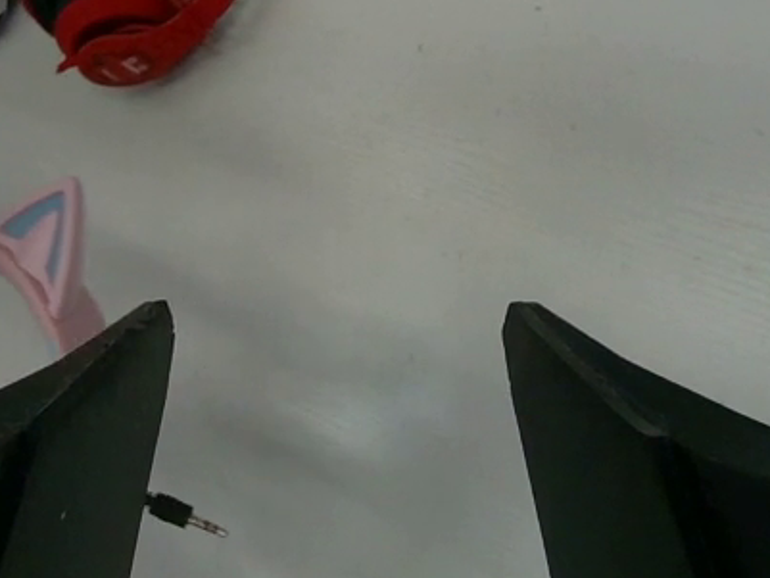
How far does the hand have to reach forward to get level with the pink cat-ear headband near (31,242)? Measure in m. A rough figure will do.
0.09 m
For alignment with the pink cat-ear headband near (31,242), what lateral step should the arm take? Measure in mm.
Left by 115 mm
